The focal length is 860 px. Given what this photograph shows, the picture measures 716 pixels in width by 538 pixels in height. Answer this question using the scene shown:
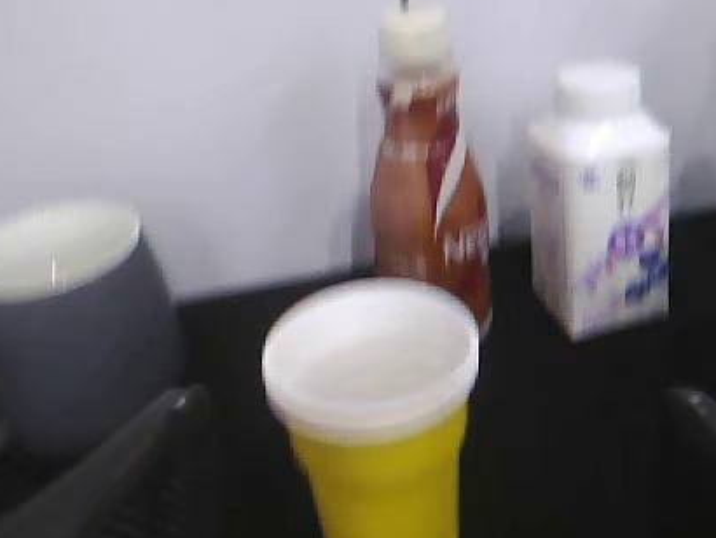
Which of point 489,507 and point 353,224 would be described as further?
point 353,224

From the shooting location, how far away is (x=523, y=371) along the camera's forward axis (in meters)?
0.39

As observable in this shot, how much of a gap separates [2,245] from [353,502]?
0.22 m

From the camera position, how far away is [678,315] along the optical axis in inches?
16.38

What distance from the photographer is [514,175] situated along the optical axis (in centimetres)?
49.0

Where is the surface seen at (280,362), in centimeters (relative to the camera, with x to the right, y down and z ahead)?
(-2.5, 3.0, 28.3)

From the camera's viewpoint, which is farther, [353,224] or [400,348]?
[353,224]

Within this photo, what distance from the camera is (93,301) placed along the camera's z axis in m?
0.35

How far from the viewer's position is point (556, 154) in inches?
15.30

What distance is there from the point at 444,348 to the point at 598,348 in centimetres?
14.9

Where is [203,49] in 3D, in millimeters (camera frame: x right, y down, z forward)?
(-77, -109, 428)

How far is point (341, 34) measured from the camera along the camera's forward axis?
17.18 inches

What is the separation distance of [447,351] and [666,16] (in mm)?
285

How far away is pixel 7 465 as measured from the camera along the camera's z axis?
0.38m

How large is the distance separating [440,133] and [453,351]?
0.13 metres

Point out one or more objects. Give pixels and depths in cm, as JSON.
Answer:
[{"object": "yellow cup", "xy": [376, 496], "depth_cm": 26.4}]

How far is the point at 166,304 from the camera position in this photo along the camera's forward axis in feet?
1.29

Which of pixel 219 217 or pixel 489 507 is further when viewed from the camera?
pixel 219 217
